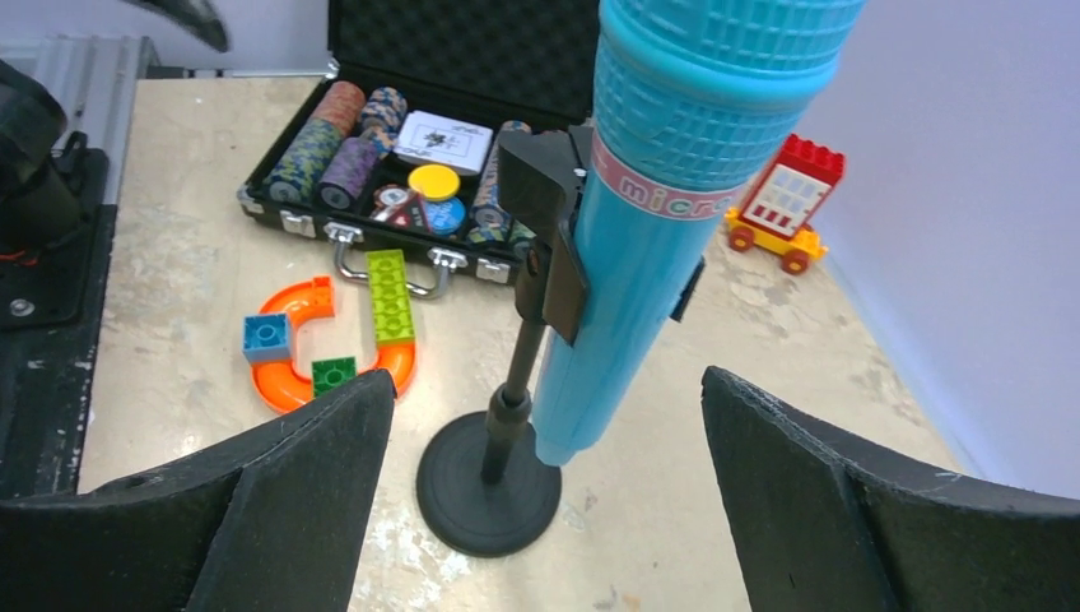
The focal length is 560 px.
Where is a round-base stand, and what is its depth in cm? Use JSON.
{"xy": [489, 519], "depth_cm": 39.4}
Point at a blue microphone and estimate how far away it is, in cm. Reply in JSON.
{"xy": [713, 66], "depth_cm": 9.0}
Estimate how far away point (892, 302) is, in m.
0.592
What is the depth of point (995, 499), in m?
0.065
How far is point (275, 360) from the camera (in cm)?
42.7
